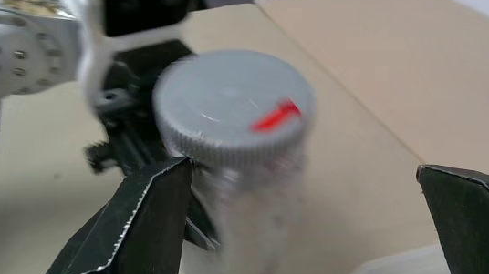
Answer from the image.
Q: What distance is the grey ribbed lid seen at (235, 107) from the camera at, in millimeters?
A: Roughly 106mm.
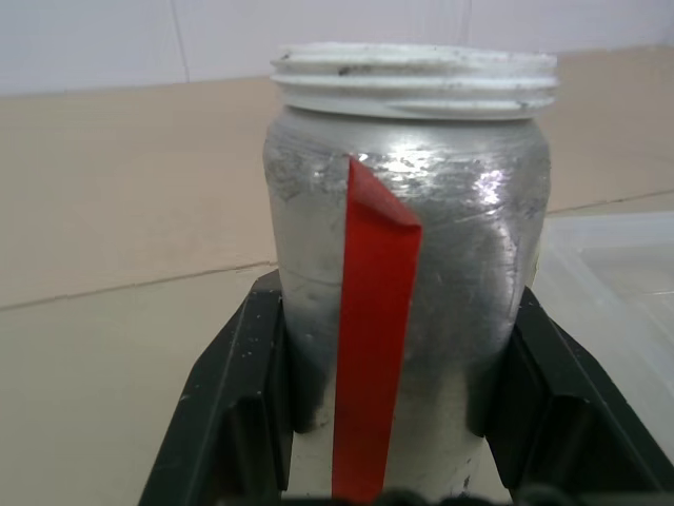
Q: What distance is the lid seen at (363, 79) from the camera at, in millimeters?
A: Roughly 54mm.
